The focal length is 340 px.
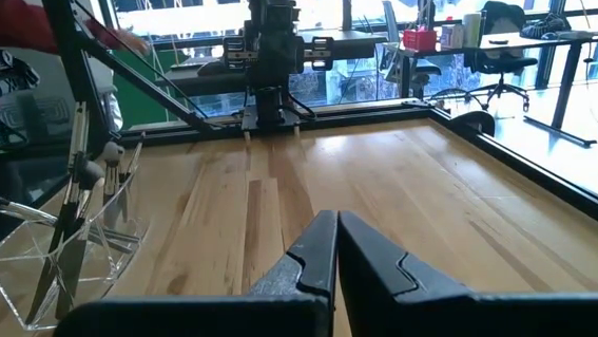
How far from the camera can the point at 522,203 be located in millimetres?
433

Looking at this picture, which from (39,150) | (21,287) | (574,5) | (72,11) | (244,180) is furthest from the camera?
(574,5)

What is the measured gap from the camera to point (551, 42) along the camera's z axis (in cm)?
244.0

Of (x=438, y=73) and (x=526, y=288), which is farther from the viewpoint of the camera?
(x=438, y=73)

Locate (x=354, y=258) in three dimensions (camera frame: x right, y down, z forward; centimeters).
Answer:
(1.3, 2.1, 8.2)

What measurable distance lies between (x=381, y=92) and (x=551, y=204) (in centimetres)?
265.6

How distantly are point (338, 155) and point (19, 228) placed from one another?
0.487m

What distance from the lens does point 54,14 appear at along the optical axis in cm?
63.0

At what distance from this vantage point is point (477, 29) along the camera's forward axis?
2.468 metres

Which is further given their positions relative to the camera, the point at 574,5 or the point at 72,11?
the point at 574,5

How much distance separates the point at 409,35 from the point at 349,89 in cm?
63.4

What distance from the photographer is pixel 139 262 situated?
387 mm

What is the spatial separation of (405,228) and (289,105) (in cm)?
45.6

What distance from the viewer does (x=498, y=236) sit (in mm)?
378

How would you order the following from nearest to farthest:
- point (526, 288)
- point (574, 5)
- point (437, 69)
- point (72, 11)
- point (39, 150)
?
point (526, 288)
point (72, 11)
point (39, 150)
point (437, 69)
point (574, 5)

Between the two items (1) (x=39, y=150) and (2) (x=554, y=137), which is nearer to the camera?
(1) (x=39, y=150)

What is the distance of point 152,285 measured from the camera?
0.352 meters

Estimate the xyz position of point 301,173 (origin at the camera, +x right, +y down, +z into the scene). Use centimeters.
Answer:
(0.4, 0.9, 56.2)

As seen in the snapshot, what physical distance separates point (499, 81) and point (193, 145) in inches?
140.70

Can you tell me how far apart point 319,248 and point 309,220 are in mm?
363

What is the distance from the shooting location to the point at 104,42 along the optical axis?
2.316ft

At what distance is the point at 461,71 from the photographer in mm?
3195

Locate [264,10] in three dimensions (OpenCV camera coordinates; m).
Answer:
(-0.057, -0.260, 0.562)
